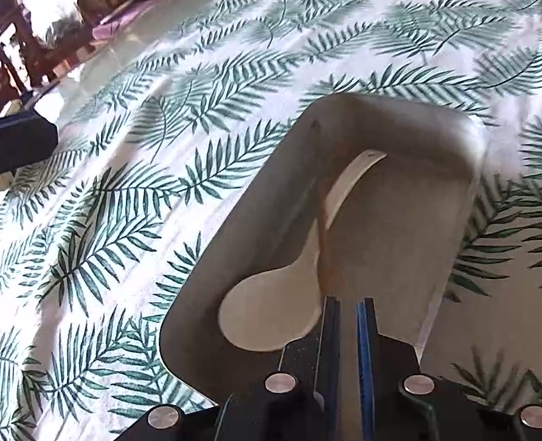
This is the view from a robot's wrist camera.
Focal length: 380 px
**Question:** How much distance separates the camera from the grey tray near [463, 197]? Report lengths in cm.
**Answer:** 22.5 centimetres

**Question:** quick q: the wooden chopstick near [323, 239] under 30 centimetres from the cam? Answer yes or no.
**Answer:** Yes

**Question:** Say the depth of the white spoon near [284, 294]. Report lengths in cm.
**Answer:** 22.1 centimetres

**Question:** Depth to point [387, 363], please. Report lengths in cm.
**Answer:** 8.8 centimetres

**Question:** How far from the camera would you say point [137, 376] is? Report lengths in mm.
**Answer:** 232 millimetres

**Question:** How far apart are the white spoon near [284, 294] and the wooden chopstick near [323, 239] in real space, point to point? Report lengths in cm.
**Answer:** 4.3 centimetres

